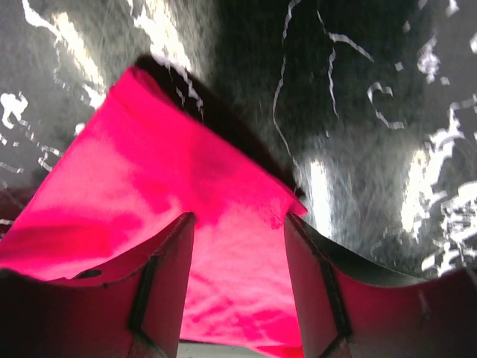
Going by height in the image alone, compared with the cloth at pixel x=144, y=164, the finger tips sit lower.
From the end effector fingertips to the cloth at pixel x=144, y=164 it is 53 millimeters.
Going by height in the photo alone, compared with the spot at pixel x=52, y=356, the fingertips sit higher.
